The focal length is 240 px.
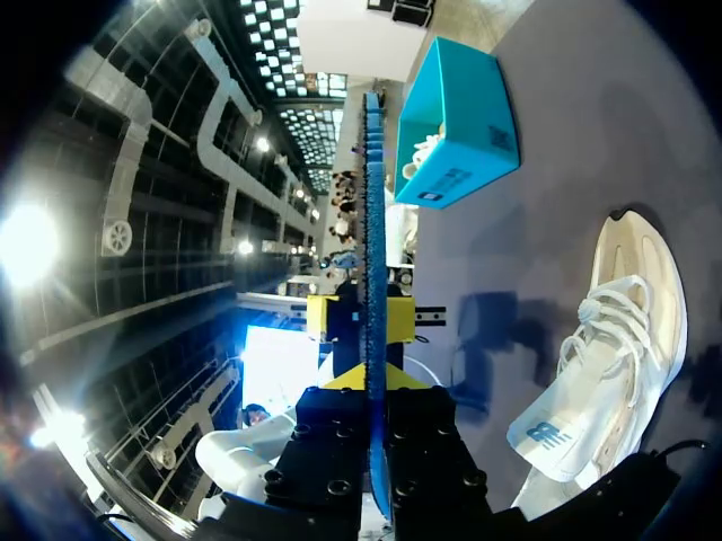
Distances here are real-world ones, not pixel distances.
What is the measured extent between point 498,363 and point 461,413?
170mm

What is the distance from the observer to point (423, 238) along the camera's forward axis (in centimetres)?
80.6

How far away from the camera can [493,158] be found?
308 mm

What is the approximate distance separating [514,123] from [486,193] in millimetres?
158

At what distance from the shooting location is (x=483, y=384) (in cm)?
37.6

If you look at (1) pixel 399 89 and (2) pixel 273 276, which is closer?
(1) pixel 399 89

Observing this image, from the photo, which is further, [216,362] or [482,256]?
[216,362]

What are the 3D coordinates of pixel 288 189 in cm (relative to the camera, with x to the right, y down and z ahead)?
(-306.0, -301.7, 742.6)

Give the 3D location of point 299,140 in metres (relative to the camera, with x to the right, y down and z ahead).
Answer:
(-2.628, -4.658, 6.816)

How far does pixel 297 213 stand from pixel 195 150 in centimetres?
430.1

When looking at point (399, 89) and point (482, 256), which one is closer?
point (482, 256)

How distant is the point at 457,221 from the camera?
0.551m

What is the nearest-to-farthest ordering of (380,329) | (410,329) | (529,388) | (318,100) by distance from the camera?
(380,329) < (410,329) < (529,388) < (318,100)

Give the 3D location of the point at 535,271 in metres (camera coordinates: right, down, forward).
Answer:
(0.226, -0.009, 0.284)

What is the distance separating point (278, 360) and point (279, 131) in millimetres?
7685

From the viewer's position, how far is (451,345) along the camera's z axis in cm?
53.1

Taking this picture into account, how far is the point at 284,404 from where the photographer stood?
165.2cm

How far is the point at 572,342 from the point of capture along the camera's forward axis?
12.3 cm

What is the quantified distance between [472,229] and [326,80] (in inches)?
283.36

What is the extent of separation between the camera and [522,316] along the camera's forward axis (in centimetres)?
30.4

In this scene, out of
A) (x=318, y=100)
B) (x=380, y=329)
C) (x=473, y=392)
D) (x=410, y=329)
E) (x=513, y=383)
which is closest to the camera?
(x=380, y=329)

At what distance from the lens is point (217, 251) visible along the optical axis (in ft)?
16.478

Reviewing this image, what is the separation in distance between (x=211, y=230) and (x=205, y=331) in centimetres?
253.9
